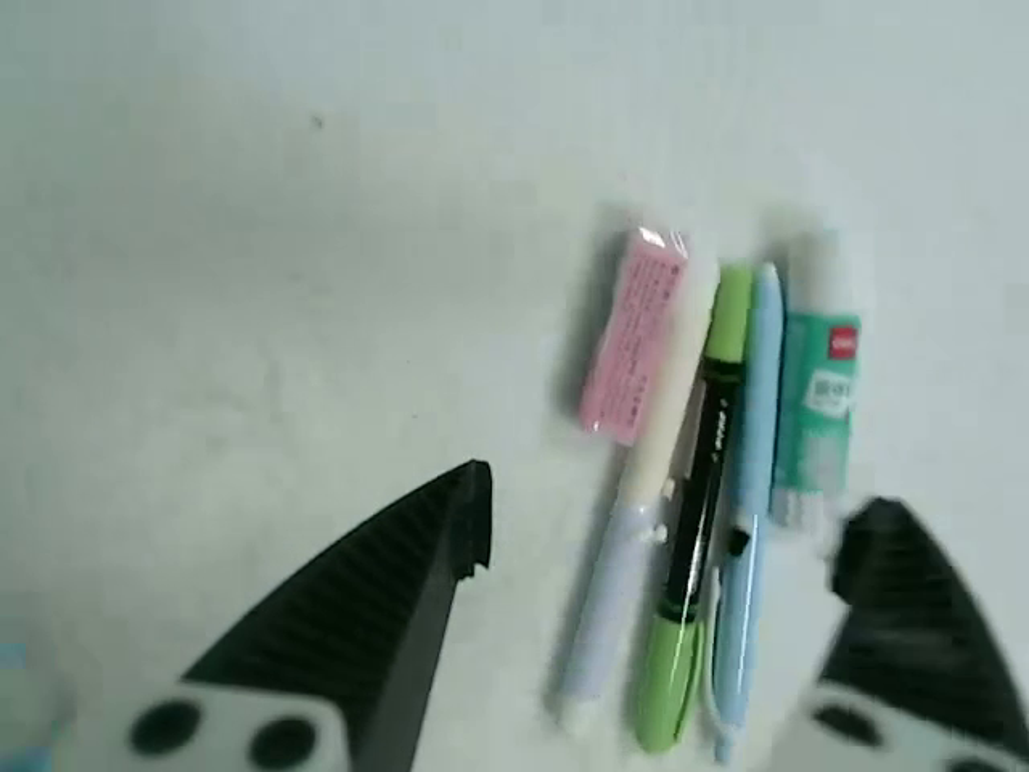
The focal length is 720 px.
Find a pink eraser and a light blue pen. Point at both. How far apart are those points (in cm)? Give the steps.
Pink eraser: pixel (631, 336), depth ~ 21.7 cm
Light blue pen: pixel (743, 515), depth ~ 22.5 cm
Gap in the image plane ~ 6.5 cm
Depth gap = 22.5 - 21.7 = 0.8 cm
Distance = sqrt(gap in the image plane**2 + depth gap**2) = sqrt(6.5**2 + 0.8**2) = 6.5 cm
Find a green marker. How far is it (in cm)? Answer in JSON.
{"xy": [700, 515], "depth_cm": 22.4}
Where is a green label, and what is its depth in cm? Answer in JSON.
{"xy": [820, 404], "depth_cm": 21.4}
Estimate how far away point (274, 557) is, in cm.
22.4
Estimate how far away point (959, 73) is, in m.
0.224
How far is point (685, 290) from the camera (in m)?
0.221
